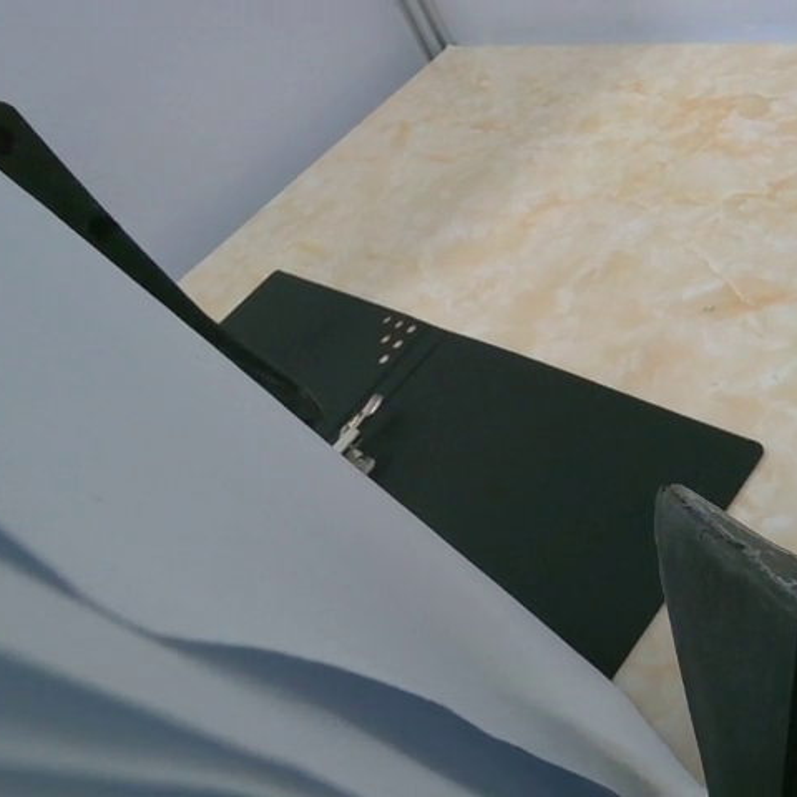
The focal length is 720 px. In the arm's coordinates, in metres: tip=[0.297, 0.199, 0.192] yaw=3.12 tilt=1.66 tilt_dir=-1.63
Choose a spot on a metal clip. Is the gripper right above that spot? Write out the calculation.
Metal clip: at (371, 405)
Where the gripper would land: (672, 777)
Gap right in the image ≈ -0.153 m
Gap up in the image ≈ 0.246 m
Image right, in the arm's axes = (cos(yaw), sin(yaw)) = (cos(3.12), sin(3.12)) = (-1.000, 0.022)
Image up, in the arm's axes = (-sin(yaw), cos(yaw)) = (-0.022, -1.000)
Move = gap right * image right + gap up * image up = -0.153 * (-1.000, 0.022) + 0.246 * (-0.022, -1.000) = (0.148, -0.249) m
New position = tip + move = (0.297, 0.199) + (0.148, -0.249) = (0.445, -0.050) m
Length of the move = sqrt(0.148^2 + (-0.249)^2) = 0.290 m
Lined up (within 0.02 m)? 0.290 >= 0.02, so no
